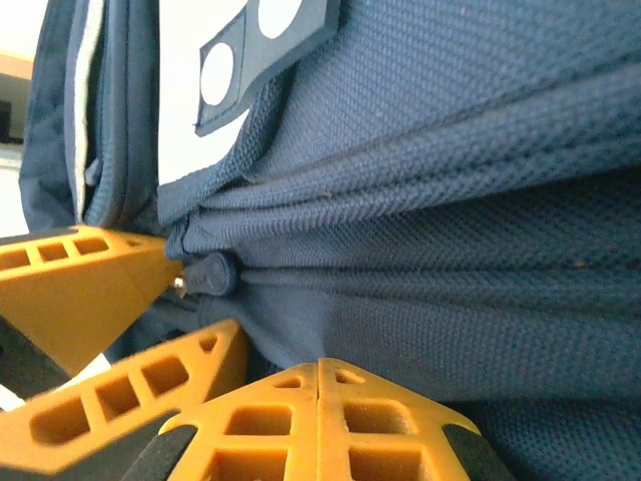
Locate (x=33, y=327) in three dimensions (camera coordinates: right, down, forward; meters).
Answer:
(-0.097, 0.030, 0.134)

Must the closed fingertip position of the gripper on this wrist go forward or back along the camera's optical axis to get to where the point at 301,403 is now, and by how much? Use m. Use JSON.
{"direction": "back", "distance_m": 0.023}

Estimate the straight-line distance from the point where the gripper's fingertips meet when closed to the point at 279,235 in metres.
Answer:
0.036

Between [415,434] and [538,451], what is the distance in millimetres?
20

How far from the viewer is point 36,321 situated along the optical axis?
5.25 inches

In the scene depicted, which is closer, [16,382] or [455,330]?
[455,330]

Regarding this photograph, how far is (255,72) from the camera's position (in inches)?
3.29

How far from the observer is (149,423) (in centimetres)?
8.6

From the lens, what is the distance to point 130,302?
152 mm

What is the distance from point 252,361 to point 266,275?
3.0cm

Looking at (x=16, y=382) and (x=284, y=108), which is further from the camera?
(x=16, y=382)

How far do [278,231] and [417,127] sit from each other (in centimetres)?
3.9

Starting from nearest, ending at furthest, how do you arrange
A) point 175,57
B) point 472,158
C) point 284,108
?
point 472,158 → point 284,108 → point 175,57

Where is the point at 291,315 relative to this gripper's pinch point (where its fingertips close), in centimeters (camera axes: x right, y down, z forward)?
(-0.7, -1.4, 0.8)

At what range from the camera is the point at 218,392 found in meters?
0.100

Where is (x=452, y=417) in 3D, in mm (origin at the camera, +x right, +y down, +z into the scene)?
(22, 30, 66)

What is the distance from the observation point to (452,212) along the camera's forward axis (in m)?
0.064

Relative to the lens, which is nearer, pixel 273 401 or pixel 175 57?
pixel 273 401

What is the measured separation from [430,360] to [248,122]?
6.2 centimetres

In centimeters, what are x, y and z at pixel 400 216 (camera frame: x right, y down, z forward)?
(1.5, -0.4, 7.1)

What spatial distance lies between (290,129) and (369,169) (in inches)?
1.03

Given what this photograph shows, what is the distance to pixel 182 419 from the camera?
2.58 inches

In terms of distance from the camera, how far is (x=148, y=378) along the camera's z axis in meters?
0.099

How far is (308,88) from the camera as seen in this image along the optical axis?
0.080 m

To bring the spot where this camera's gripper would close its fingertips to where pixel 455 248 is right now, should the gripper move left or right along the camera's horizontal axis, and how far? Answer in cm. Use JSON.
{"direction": "right", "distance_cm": 2.2}

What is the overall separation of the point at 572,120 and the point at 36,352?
0.554ft

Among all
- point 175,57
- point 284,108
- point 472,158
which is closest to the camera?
point 472,158
